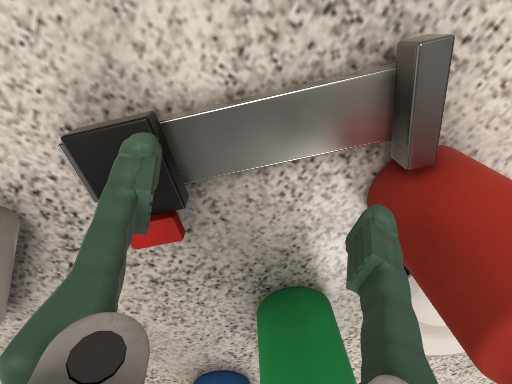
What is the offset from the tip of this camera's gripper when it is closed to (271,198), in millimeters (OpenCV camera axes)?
(9, 4, 69)

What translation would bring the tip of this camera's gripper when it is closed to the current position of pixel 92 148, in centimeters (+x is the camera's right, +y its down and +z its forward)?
(-9.2, -2.5, 1.0)

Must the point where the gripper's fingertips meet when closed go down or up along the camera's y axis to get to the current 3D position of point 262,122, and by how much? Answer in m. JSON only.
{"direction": "up", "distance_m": 0.043}

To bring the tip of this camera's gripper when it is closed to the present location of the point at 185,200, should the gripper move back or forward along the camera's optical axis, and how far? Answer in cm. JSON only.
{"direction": "forward", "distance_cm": 3.5}

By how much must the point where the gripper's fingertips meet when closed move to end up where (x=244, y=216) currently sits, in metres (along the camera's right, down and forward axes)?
(-0.012, 0.019, 0.077)

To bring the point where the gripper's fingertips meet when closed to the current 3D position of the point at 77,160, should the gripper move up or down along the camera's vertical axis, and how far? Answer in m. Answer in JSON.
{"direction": "up", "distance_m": 0.018}

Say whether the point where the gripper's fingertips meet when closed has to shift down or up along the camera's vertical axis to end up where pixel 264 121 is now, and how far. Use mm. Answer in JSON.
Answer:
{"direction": "up", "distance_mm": 44}

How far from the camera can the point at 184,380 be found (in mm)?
340

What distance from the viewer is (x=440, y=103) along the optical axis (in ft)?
0.46

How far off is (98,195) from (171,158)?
4.9 cm

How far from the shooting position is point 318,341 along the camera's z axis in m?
0.21

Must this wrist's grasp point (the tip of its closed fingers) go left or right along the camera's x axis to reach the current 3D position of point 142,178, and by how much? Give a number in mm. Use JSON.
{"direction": "left", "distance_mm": 45}

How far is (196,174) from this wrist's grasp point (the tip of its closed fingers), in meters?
0.06

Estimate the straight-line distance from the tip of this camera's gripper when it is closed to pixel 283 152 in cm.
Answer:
4.8

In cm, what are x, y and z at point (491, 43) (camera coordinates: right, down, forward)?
(13.8, -8.7, 15.6)

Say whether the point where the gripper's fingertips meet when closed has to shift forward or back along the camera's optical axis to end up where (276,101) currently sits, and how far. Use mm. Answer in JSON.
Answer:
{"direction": "forward", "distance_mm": 20}

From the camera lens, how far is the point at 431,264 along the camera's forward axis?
0.13 metres

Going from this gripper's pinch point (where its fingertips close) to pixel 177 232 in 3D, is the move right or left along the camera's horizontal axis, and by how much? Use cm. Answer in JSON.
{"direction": "left", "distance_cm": 5.3}

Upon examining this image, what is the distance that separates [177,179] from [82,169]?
0.171 feet

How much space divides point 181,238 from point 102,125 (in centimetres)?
8.0
